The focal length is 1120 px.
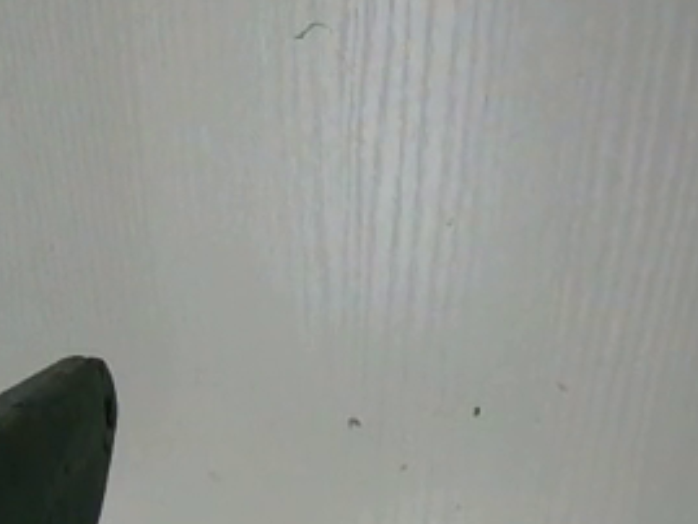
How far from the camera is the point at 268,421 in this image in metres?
0.360

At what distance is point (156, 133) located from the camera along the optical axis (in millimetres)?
330

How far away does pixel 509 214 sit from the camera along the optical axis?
0.299 m

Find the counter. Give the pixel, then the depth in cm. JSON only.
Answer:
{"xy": [432, 14], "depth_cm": 28.4}

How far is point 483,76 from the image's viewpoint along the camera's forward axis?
286 mm

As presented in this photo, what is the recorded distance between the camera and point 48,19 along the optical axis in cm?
32.7

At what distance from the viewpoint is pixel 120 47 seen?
32.3cm

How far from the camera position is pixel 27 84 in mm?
340

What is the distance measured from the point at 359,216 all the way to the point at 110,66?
8.4cm

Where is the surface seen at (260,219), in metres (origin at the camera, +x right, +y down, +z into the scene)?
(-0.025, -0.013, 0.330)

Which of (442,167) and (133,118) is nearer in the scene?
(442,167)

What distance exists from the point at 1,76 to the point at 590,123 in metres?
0.177

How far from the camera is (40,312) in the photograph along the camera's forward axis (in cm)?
37.6

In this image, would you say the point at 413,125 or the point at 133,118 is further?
the point at 133,118

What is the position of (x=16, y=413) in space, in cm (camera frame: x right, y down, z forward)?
(-3.5, 1.6, 12.1)

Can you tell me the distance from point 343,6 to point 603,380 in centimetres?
12.4

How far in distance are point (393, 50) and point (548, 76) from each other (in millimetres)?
42

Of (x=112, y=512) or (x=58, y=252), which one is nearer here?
(x=58, y=252)
